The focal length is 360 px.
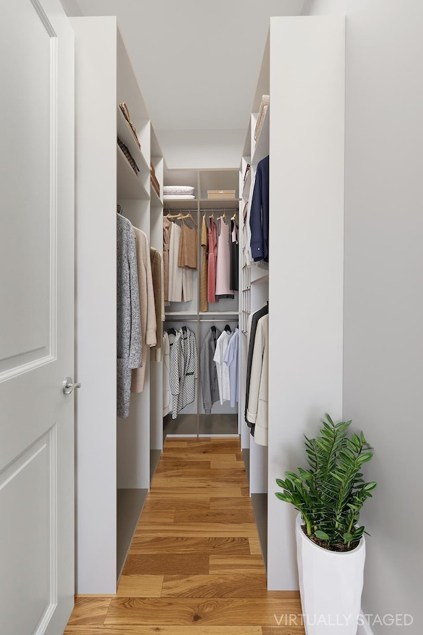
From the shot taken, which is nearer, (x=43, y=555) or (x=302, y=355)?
(x=43, y=555)

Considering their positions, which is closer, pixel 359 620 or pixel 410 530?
pixel 410 530

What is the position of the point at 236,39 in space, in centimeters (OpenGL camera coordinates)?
(17, 188, -241)

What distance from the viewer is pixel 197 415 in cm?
318

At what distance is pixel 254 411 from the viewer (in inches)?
66.6

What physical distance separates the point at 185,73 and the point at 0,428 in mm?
2881

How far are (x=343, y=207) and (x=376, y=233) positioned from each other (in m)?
0.31

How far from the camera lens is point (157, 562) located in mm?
1654

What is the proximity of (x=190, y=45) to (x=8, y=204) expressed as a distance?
2235mm

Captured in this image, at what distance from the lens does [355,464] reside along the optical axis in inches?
43.8

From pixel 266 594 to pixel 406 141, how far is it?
68.1 inches

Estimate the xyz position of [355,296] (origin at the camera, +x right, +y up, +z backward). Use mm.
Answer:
(544, 79, -1353)

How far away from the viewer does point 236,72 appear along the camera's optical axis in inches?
108

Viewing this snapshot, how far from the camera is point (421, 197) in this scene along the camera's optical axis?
95 centimetres

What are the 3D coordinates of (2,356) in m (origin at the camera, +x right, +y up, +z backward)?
(-0.53, -0.10, -0.91)

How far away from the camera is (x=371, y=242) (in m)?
1.23

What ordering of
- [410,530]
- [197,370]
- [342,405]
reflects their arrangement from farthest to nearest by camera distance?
[197,370]
[342,405]
[410,530]

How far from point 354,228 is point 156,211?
5.90 ft

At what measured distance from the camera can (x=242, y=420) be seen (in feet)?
9.69

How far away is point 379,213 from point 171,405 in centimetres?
235

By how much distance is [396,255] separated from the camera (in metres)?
1.07

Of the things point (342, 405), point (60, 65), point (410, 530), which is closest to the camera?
point (410, 530)

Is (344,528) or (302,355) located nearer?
(344,528)
